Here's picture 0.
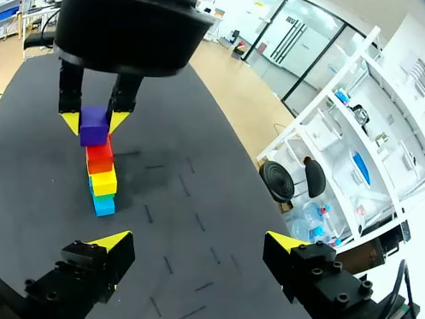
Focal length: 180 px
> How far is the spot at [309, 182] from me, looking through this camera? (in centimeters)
It's 105.3cm away.
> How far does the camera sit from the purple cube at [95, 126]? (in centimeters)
Its depth is about 15.1cm.
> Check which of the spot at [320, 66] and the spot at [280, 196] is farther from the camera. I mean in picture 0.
The spot at [320, 66] is further.
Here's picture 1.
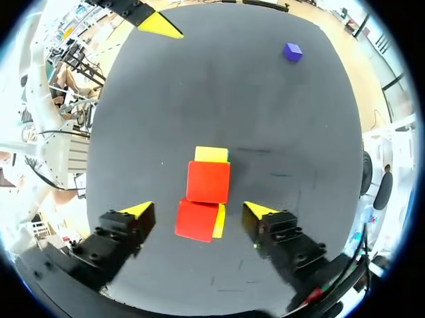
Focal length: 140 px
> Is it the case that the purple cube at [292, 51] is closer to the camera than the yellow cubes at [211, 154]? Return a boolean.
false
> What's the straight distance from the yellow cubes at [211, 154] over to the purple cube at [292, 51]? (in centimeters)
Roughly 27.4cm.
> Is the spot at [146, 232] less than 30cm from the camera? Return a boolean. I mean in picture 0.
true
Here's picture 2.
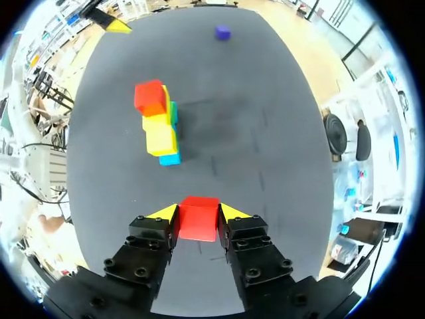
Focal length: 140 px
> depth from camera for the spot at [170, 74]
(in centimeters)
Roughly 26.7cm.
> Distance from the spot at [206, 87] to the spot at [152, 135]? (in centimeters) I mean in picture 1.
That's roughly 12.7cm.
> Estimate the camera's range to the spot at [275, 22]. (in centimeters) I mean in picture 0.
Estimated at 252.1cm.
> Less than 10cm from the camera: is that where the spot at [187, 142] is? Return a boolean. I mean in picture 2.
false
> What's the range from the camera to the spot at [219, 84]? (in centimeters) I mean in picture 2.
Its depth is about 26.2cm.
